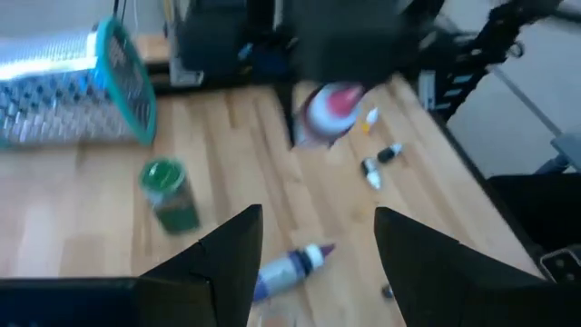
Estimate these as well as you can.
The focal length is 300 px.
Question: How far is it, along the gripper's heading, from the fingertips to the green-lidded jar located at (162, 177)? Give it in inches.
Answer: About 6.7 in.

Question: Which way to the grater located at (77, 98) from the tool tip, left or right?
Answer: Left.

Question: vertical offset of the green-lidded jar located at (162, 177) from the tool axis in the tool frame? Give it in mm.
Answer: Down by 53 mm.

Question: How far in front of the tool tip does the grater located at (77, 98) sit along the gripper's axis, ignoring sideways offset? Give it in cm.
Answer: About 24.9 cm.

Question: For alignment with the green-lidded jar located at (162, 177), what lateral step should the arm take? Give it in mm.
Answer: Left by 140 mm.

